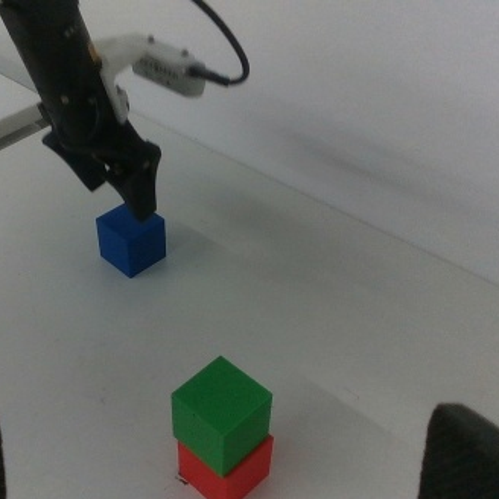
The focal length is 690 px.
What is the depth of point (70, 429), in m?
0.56
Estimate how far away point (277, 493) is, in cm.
52.1
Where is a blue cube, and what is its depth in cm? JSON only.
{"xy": [131, 238], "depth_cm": 66.0}
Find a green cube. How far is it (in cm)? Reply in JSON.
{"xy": [222, 402], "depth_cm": 45.7}
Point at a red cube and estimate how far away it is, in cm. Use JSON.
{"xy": [225, 492], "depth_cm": 48.7}
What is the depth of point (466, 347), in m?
0.63
